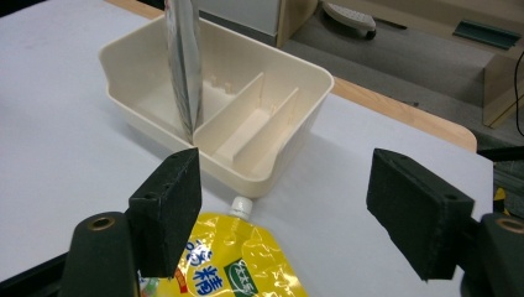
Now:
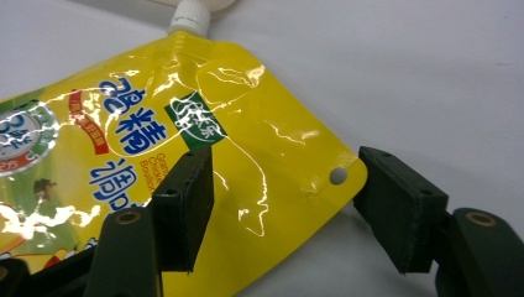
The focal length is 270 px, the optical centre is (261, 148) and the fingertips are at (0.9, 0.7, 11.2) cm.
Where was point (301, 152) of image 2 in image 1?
out of view
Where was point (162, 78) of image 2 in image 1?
[223, 246]
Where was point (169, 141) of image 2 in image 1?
[225, 291]
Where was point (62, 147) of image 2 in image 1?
[162, 286]
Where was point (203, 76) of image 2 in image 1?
[246, 248]
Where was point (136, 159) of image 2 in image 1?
out of view
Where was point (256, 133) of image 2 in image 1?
[274, 293]
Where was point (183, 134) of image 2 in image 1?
[232, 286]
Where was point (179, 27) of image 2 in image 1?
[236, 214]
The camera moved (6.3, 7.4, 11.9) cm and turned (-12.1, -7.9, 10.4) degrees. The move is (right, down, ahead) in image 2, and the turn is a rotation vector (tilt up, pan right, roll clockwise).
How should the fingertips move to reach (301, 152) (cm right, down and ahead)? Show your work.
Same point in image 1: out of view, so can't triangulate
Estimated depth ≈ 10.9 cm
Right of the camera = (x − centre x) × depth ÷ focal length = (301 − 261) × 10.9 ÷ 270 = 1.6 cm
Down from the camera = (y − centre y) × depth ÷ focal length = (152 − 148) × 10.9 ÷ 270 = 0.2 cm
From the fingertips = (right, down, depth) − fingertips = (1.6, 0.2, 10.9) − (0.9, 0.7, 11.2) = (0.7, -0.5, -0.3) cm
Between the fingers? yes
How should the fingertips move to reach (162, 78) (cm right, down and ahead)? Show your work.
Same point in image 1: (223, 246)
Lens distortion: small
With the camera's turn undone = (223, 246) rotated by (12.1, 7.9, -10.4) degrees = (274, 187)
Parallax in x = 274 − 162 = 112 px
Pixels from centre = 274 − 261 = 13 px
Depth = (focal length × move right − pixels from centre × move ahead) ÷ parallax = (270 × 6.3 − 13 × 11.9) ÷ 112 = (1701 − 154.7) ÷ 112 = 1546.3 ÷ 112 = 13.8 cm
Right of the camera = (x − centre x) × depth ÷ focal length = (162 − 261) × 13.8 ÷ 270 = -5.1 cm
Down from the camera = (y − centre y) × depth ÷ focal length = (78 − 148) × 13.8 ÷ 270 = -3.6 cm
From the fingertips = (right, down, depth) − fingertips = (-5.1, -3.6, 13.8) − (0.9, 0.7, 11.2) = (-6.0, -4.3, 2.6) cm
Between the fingers? no
